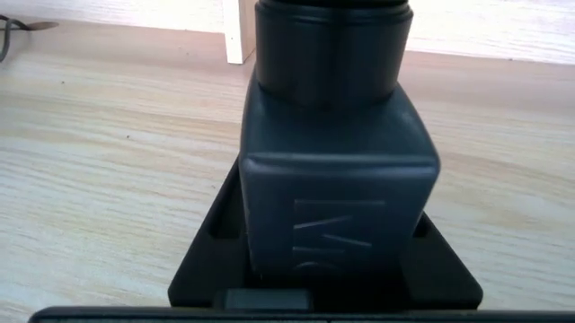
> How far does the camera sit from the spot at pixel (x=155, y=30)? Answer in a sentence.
From where the picture was taken, the spot at pixel (x=155, y=30) is about 44.0 centimetres away.
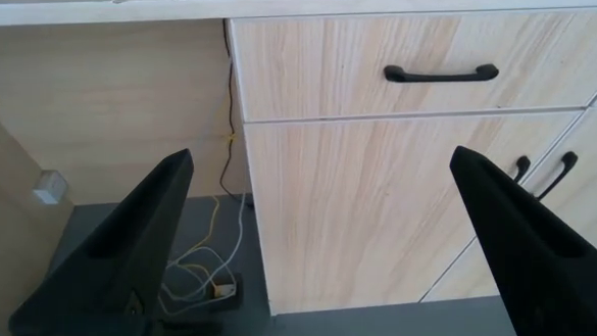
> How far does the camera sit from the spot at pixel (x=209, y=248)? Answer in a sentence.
From where the picture was taken, the spot at pixel (x=209, y=248) is about 116.4 centimetres away.
